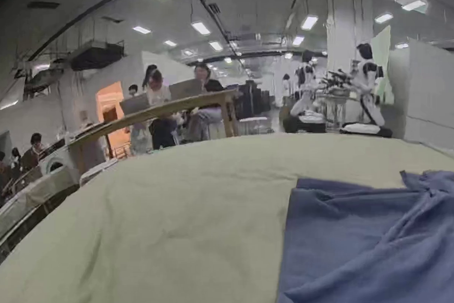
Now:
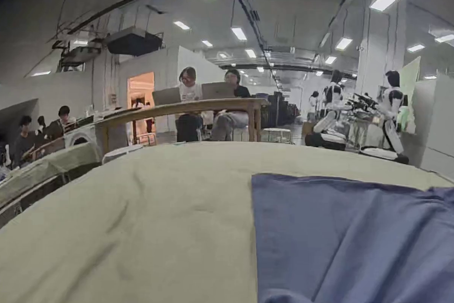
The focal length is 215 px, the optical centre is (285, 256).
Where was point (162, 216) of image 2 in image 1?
[136, 249]
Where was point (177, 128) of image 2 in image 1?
[151, 133]
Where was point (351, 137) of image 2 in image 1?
[329, 116]
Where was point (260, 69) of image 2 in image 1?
[228, 60]
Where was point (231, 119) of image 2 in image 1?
[204, 116]
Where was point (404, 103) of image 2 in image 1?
[380, 74]
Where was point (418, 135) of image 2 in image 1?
[398, 105]
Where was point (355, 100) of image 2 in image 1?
[329, 77]
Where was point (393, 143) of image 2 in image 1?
[373, 116]
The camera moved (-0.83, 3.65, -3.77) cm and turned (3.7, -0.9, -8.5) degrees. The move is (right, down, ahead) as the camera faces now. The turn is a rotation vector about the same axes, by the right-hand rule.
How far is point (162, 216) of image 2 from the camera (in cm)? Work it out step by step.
In image 1: (136, 249)
Lens distortion: too large to triangulate
Depth by eye ≈ 27.7 cm
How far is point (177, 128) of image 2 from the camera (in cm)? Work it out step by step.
In image 1: (151, 133)
Lens distortion: too large to triangulate
Depth by eye ≈ 201.5 cm
